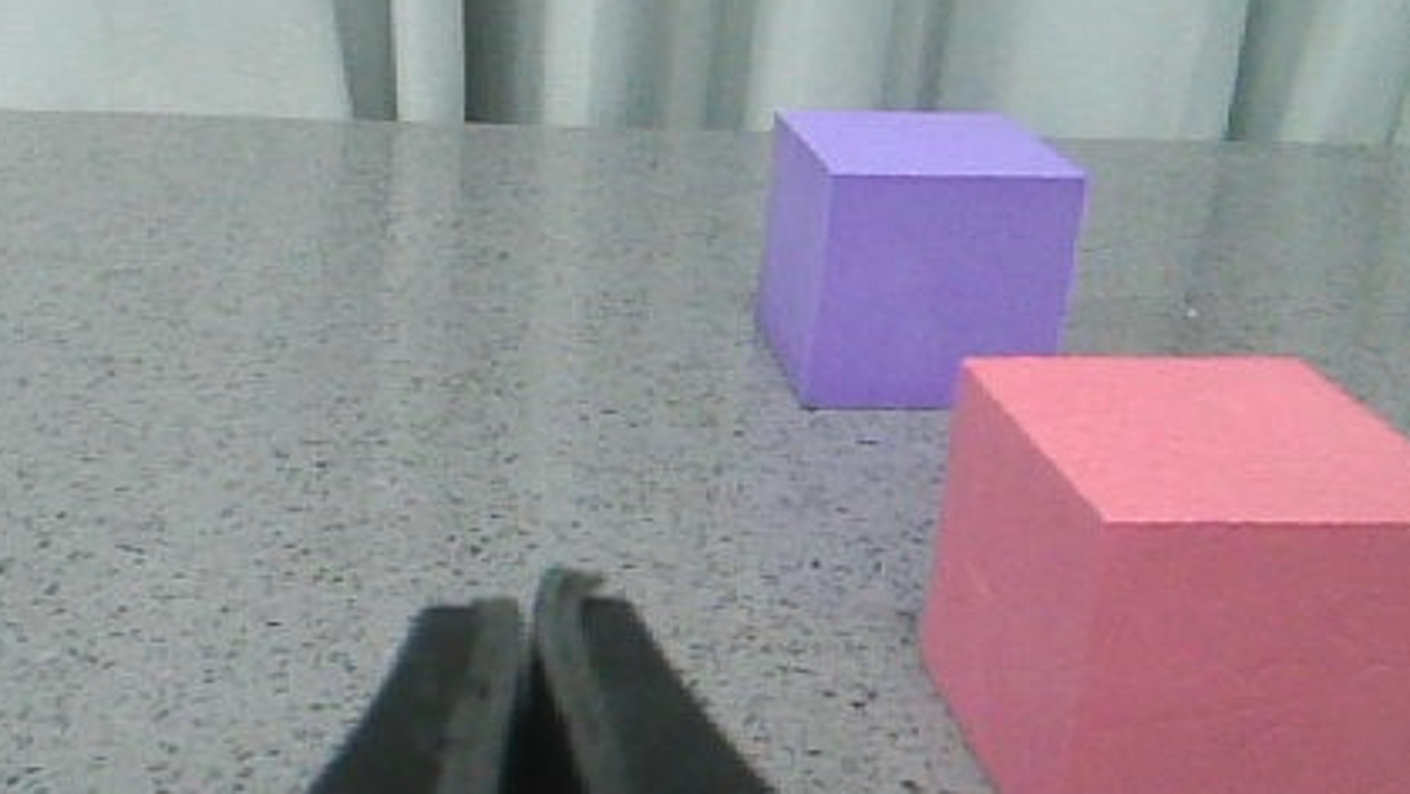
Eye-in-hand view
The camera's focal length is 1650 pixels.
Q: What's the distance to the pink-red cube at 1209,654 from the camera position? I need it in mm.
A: Around 234 mm.
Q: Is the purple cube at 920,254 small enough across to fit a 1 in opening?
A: Nope
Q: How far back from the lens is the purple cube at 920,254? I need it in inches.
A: Roughly 15.3 in from the viewpoint.
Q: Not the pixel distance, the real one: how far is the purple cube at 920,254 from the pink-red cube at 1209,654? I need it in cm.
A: Roughly 16.7 cm.
